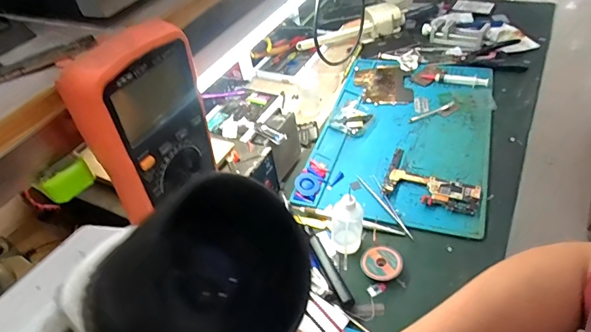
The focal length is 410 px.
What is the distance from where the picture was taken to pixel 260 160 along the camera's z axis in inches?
19.84

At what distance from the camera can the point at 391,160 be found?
0.589 meters

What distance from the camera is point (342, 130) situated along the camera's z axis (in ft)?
2.114

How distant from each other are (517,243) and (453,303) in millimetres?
1476

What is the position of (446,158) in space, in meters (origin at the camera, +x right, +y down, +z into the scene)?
(0.214, -0.010, 0.578)

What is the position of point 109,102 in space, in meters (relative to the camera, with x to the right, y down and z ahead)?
(-0.114, -0.039, 0.249)

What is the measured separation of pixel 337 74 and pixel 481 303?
0.523 metres

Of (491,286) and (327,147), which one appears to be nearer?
(491,286)

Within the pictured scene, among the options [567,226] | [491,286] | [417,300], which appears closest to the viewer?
[491,286]

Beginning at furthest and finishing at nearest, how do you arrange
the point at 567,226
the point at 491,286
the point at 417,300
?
1. the point at 567,226
2. the point at 417,300
3. the point at 491,286

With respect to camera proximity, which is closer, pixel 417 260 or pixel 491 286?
pixel 491 286

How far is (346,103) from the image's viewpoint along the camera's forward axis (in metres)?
0.700

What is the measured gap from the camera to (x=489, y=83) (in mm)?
680

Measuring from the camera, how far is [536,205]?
5.120 feet

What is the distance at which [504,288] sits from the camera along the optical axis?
0.353 metres

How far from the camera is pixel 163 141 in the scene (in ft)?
0.980

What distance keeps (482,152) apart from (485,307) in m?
0.294

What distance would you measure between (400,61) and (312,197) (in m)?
0.363

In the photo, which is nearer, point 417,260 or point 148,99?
point 148,99

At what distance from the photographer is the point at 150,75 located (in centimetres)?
27.1

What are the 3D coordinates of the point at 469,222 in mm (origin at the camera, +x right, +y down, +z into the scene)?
(211, 69, 494)

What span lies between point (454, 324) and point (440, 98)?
434 millimetres

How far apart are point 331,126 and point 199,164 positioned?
34.5 cm
